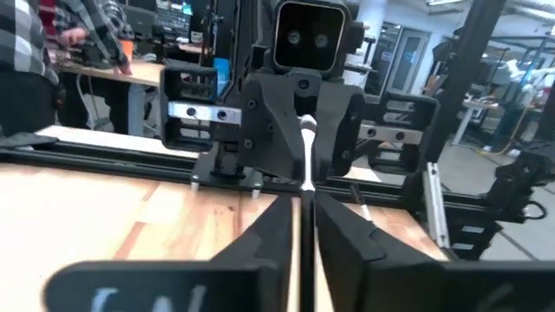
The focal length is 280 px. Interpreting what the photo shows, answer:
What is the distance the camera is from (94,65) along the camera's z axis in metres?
1.520

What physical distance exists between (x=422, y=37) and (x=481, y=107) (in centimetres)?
139.3

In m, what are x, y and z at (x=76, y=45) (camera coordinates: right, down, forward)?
(-1.133, -0.632, 1.550)

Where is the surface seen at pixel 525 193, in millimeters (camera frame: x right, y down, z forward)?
(517, 74, 586)

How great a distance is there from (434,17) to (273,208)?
200.68 inches

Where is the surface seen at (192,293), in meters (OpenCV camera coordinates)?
(-0.011, 0.017, 0.036)

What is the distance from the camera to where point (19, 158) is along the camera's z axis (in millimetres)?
455

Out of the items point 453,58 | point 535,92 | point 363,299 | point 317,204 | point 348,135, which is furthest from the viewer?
point 535,92

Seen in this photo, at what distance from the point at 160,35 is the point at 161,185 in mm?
2054

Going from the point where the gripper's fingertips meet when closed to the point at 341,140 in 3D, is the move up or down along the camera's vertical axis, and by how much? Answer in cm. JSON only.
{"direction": "up", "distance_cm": 3.0}

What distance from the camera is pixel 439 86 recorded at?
0.485m

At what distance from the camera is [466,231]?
582 mm

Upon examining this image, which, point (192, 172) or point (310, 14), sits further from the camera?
point (192, 172)

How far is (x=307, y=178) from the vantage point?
116 millimetres

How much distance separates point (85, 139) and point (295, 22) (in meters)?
0.553

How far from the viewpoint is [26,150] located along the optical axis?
464mm

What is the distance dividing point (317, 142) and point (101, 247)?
1.063ft

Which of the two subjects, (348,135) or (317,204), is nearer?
(317,204)

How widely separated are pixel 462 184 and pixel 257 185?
317.6cm

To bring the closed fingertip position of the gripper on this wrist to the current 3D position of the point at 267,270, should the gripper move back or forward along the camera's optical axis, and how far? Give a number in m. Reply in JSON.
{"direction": "back", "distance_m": 0.070}

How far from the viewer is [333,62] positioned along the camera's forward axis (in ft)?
0.644

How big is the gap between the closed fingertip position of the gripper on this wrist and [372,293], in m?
0.052

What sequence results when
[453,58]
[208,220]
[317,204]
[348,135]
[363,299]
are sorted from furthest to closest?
[453,58] → [208,220] → [348,135] → [317,204] → [363,299]

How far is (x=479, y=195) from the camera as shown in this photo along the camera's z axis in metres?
0.656

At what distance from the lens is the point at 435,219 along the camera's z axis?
48.8 centimetres

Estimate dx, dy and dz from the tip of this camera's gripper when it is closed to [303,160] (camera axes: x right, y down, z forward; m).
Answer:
(0.000, -0.018, 0.006)
